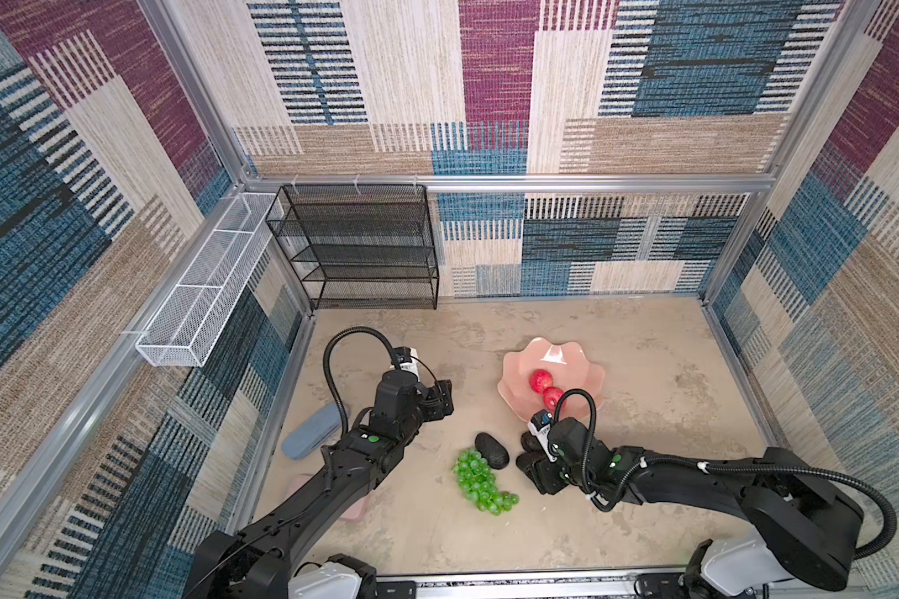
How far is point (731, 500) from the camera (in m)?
0.492
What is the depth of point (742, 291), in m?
1.116
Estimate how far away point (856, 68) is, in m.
0.755
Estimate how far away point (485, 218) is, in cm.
107.7
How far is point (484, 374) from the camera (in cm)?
107.0
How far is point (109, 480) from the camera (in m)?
0.621
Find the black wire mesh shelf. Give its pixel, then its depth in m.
(355, 246), 1.123 m
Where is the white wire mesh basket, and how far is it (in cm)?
(182, 329), 71.8 cm
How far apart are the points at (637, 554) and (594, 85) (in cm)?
91.3
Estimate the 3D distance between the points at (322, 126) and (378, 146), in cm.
11.5
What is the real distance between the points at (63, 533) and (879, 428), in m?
1.251
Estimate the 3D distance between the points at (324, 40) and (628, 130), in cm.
61.8
